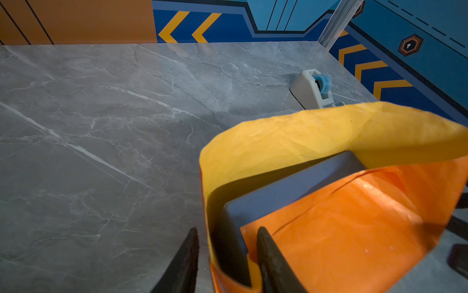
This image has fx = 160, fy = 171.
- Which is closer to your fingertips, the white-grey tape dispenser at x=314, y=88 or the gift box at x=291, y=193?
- the gift box
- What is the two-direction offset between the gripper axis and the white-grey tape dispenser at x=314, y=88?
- right by 0.187 m, then up by 0.029 m
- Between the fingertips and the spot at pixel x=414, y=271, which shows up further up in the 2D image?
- the fingertips
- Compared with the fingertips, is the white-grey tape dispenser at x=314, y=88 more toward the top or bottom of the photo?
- top
